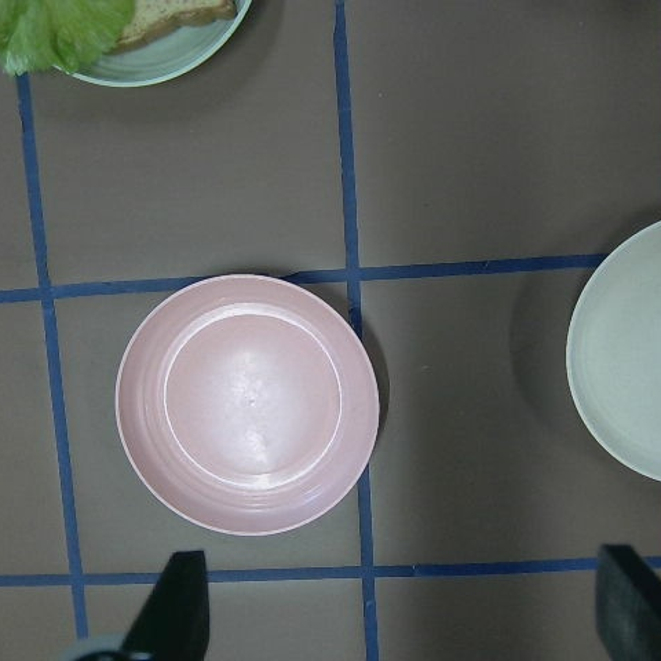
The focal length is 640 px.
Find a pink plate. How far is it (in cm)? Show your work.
Position in the image: (248, 389)
Endpoints: (116, 405), (378, 405)
Apparent span = 378 - 116 = 262 px
True span ≈ 20.4 cm
Distance = focal length · true span / apparent span = 640 · 20.4 / 262 = 49.8 cm
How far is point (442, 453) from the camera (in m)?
0.506
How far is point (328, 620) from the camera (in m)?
0.527
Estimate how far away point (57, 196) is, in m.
0.497
